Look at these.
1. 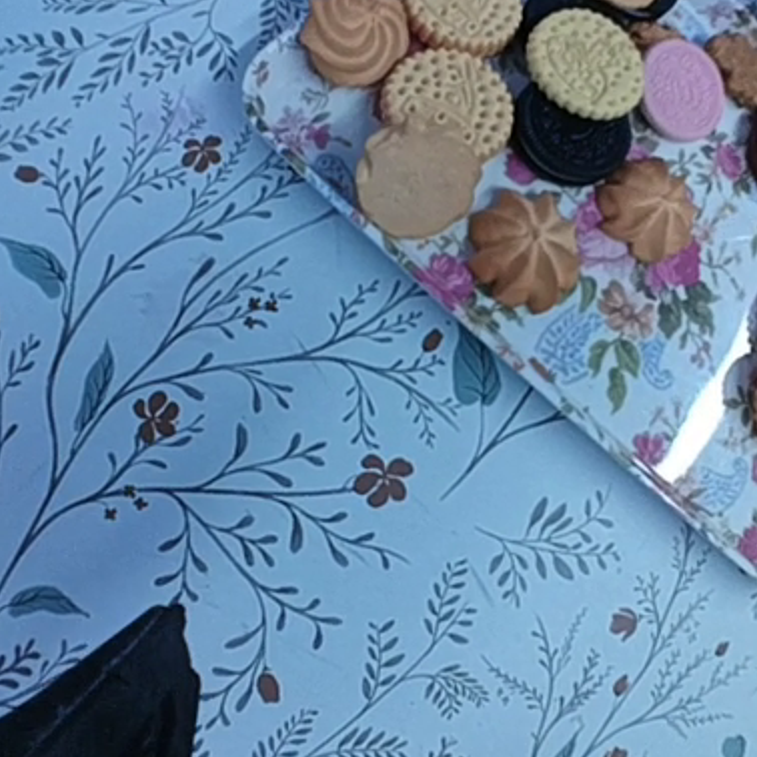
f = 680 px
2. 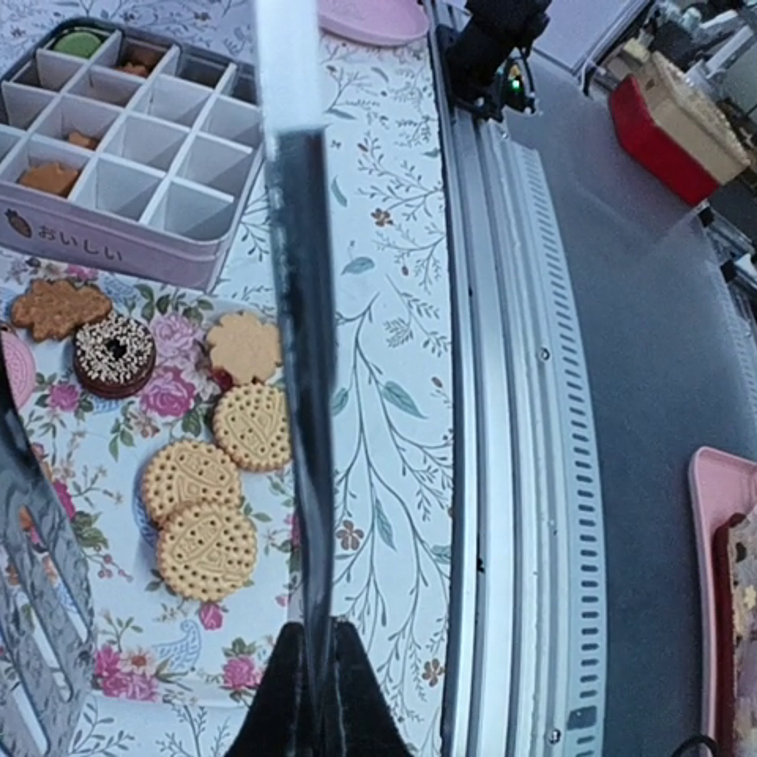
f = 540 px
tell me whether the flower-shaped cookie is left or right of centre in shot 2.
left

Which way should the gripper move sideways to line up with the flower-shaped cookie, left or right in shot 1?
right

